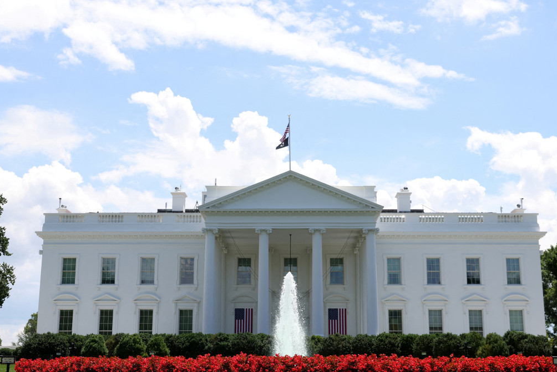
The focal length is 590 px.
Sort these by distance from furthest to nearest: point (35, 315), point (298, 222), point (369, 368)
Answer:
point (35, 315), point (298, 222), point (369, 368)

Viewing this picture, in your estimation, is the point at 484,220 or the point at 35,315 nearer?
the point at 484,220

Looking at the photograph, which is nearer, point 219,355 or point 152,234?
point 219,355

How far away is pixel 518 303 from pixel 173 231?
22051 mm

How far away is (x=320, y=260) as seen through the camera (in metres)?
33.5

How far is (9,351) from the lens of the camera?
33997 mm

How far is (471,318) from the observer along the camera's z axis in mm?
36551

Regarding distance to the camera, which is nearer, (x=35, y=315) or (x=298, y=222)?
(x=298, y=222)

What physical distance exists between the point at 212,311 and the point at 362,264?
972 centimetres

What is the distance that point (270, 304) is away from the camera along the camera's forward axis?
1488 inches

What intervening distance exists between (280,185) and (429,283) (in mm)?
11617

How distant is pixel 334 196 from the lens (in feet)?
111

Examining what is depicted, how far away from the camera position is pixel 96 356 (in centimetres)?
2580

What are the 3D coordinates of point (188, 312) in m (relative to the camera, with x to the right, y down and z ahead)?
(-5.62, 7.92, 36.97)

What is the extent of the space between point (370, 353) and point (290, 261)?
11855 mm

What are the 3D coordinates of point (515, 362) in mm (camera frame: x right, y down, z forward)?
(8784, 6543, 21877)

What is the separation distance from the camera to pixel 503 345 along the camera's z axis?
2543 cm

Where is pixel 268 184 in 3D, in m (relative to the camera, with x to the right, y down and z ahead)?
(-0.58, -0.07, 33.60)

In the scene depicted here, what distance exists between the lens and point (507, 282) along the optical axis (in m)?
36.9

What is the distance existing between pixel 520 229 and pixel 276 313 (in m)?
16.6

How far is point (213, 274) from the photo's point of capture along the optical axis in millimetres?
33540

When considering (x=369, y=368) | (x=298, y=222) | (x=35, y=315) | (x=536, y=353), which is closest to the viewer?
(x=369, y=368)

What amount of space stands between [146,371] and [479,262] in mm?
23914
